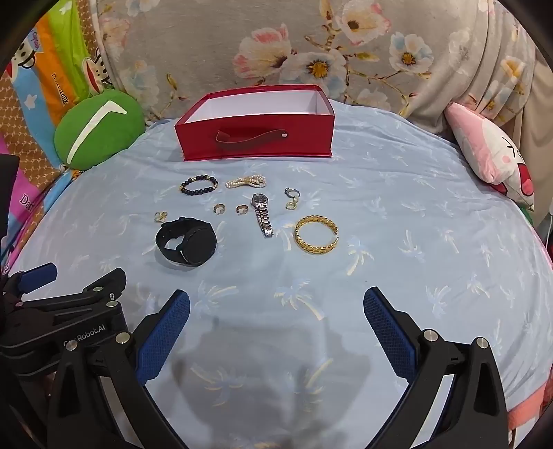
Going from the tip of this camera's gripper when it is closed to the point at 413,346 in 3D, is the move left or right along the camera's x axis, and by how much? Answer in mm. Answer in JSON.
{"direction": "right", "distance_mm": 50}

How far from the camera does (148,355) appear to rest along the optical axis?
61 mm

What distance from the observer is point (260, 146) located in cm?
40.7

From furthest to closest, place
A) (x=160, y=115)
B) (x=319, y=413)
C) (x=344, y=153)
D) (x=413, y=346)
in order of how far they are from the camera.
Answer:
(x=160, y=115)
(x=344, y=153)
(x=319, y=413)
(x=413, y=346)

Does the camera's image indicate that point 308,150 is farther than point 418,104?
No

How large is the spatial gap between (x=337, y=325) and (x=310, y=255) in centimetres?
9.1

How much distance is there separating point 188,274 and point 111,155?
0.625 metres

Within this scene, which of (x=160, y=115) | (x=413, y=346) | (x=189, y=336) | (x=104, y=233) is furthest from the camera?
(x=160, y=115)

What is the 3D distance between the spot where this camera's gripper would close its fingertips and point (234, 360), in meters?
0.099

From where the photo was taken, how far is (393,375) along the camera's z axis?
14.8cm

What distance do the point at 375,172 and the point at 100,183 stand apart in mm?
655

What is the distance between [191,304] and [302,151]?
1.155 ft

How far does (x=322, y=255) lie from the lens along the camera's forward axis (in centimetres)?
25.1

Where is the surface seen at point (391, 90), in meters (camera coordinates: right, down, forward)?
(0.381, -0.476, 0.527)

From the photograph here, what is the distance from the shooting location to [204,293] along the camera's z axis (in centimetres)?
21.7

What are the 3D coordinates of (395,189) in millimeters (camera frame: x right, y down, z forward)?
(217, -78, 347)

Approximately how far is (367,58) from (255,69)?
1.157 feet

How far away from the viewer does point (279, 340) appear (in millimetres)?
182

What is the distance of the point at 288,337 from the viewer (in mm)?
184

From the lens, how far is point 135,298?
0.677 ft

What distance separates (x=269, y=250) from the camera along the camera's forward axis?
257 millimetres

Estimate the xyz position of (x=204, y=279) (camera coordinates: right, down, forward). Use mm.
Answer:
(-83, 54, 229)

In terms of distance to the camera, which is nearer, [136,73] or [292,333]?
[292,333]

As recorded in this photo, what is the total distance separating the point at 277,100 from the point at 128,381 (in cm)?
65.3

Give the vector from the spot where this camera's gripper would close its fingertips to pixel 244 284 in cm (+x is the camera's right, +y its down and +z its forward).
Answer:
(-3.7, 2.0, 9.6)

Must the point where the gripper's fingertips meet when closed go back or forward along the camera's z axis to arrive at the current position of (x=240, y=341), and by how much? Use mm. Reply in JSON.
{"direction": "forward", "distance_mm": 52}

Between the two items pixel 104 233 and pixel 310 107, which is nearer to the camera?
pixel 104 233
